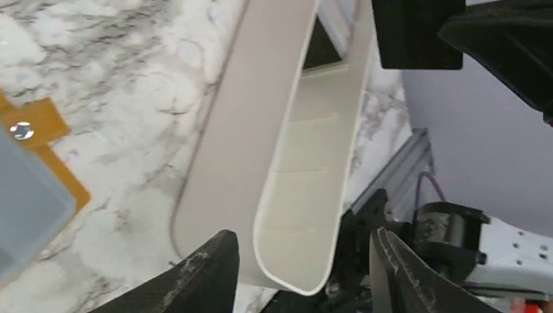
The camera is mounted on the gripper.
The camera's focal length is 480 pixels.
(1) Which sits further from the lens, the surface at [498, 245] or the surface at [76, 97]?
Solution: The surface at [498, 245].
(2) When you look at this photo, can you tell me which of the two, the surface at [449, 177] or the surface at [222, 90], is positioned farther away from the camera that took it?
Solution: The surface at [449, 177].
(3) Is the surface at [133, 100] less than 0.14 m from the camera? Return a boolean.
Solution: False
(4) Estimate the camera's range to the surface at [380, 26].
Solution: 0.287 m.
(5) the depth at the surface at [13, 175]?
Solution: 0.252 m.
